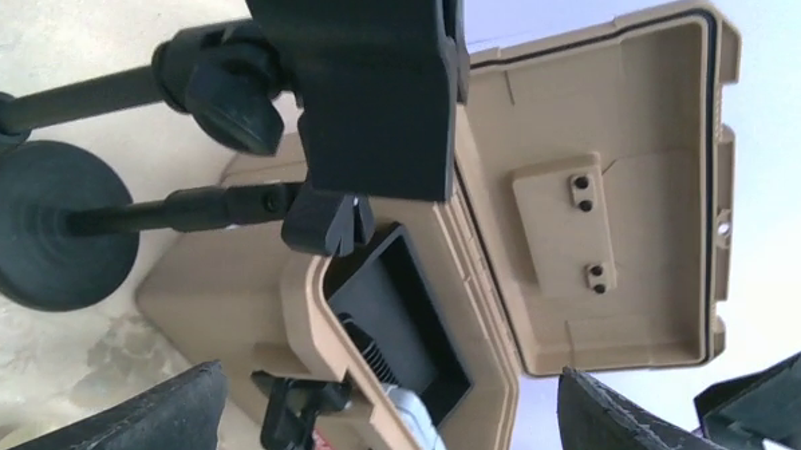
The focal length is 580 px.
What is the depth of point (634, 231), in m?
0.586
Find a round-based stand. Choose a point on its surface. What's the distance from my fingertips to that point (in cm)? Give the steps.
Where the fingertips would meet: pixel (391, 375), depth ≈ 14.8 cm
Round-based stand: pixel (56, 269), depth ≈ 35.6 cm
Forward = object depth - fingertip depth = 35.6 - 14.8 = 20.8 cm
Right of the fingertips ≈ -22.1 cm
Down from the fingertips ≈ -3.1 cm
Distance = √(forward² + right² + down²) = √(20.8² + (-22.1)² + (-3.1)²) = 30.5 cm
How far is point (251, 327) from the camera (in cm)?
39.1
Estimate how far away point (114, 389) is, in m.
0.407
